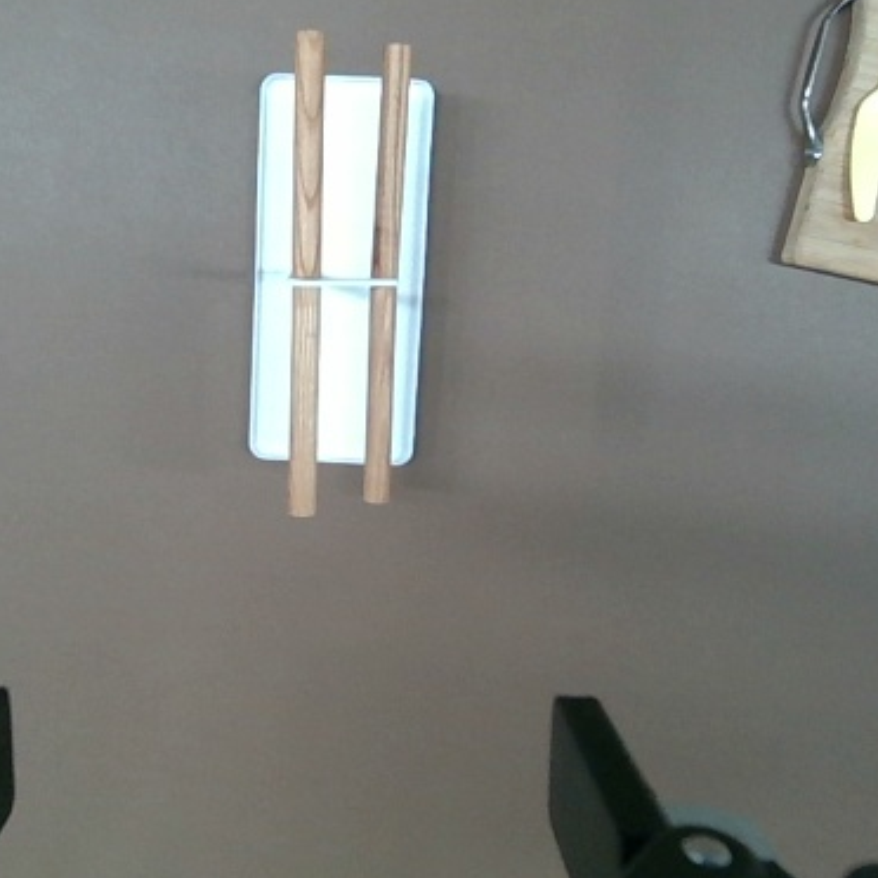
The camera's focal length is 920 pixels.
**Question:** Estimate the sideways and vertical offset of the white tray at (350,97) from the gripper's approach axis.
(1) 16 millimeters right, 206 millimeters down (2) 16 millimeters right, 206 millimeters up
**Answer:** (2) 16 millimeters right, 206 millimeters up

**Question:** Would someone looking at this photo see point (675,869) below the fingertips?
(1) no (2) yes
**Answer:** (2) yes

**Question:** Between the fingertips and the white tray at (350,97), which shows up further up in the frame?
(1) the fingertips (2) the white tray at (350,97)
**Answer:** (2) the white tray at (350,97)

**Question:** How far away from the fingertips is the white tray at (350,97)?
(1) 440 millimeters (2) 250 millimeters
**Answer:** (1) 440 millimeters

